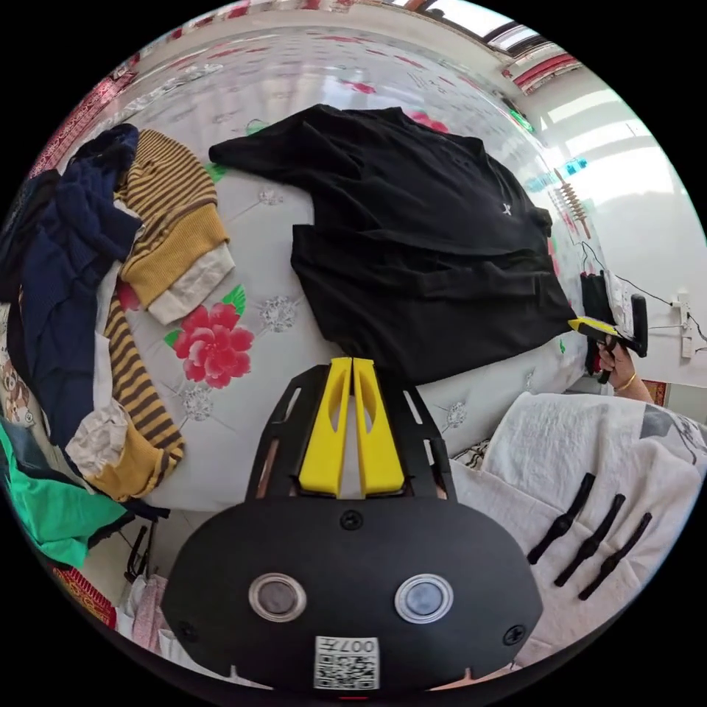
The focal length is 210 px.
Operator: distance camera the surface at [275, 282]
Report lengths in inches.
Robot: 7.6 in
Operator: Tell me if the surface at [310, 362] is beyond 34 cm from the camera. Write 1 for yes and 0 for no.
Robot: 0
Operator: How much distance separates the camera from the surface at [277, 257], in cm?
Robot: 19.1 cm
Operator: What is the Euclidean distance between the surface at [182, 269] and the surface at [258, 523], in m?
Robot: 0.227 m
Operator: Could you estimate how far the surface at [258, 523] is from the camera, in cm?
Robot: 4.2 cm
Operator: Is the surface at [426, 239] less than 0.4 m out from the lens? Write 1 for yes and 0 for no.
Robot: 1
